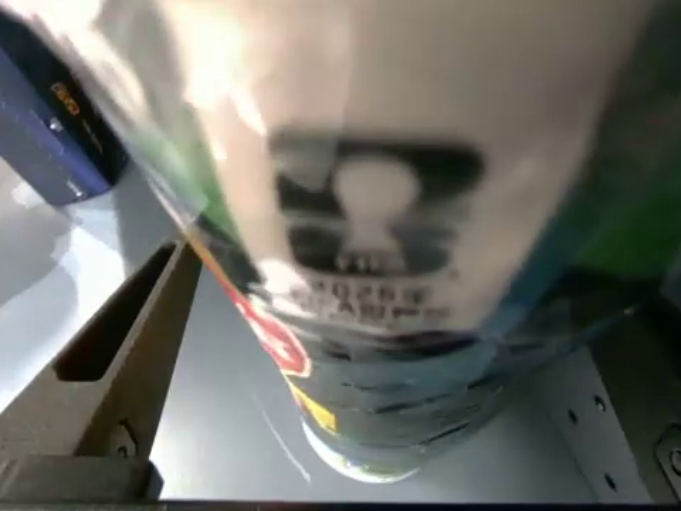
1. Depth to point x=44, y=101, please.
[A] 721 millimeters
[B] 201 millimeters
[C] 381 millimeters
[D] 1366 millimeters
[B] 201 millimeters
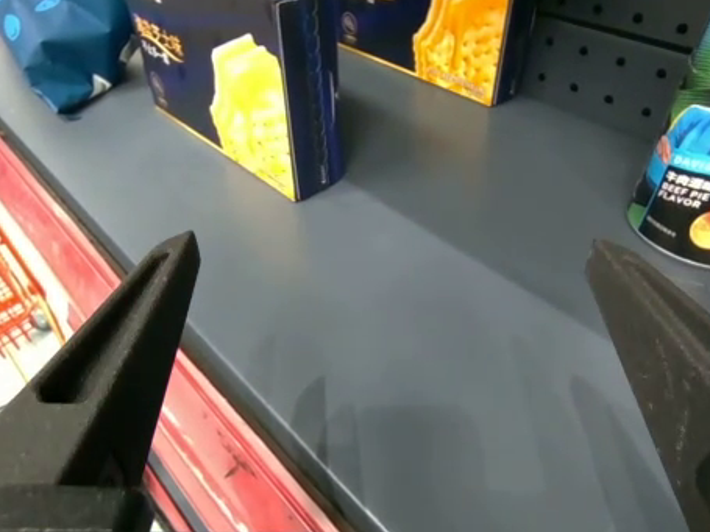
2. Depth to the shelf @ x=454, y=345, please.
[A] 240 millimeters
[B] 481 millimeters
[A] 240 millimeters
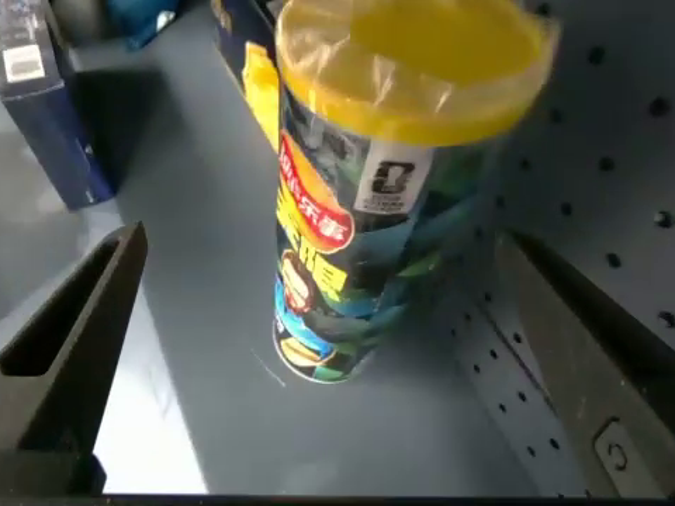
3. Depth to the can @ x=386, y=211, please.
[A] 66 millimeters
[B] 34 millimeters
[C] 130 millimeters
[C] 130 millimeters
